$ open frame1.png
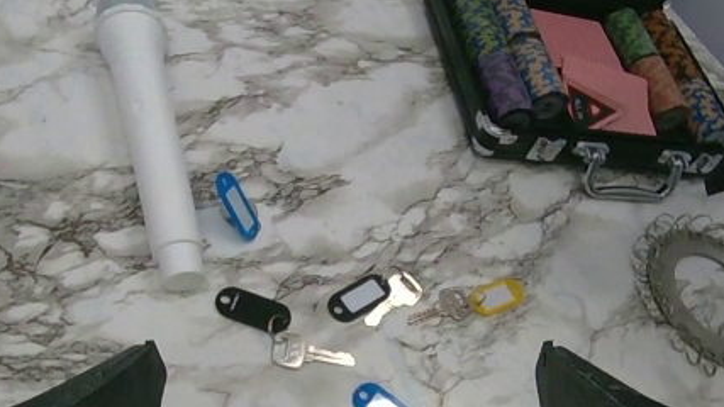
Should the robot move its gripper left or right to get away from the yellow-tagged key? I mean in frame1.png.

left

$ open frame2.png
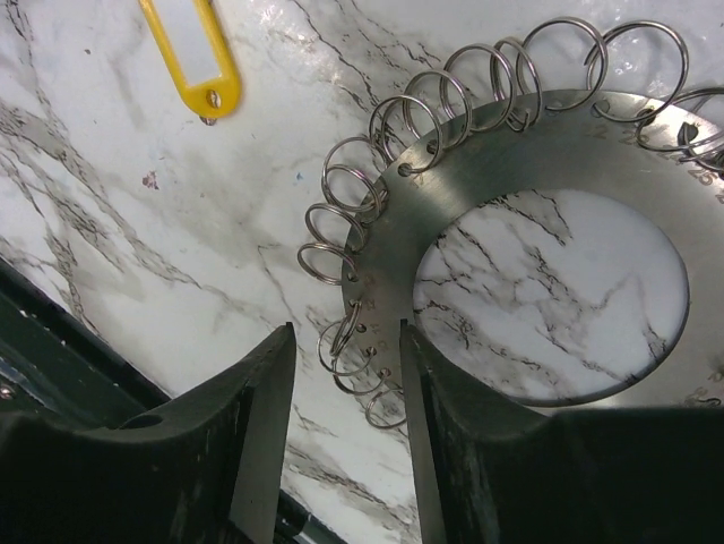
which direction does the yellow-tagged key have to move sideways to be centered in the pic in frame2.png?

right

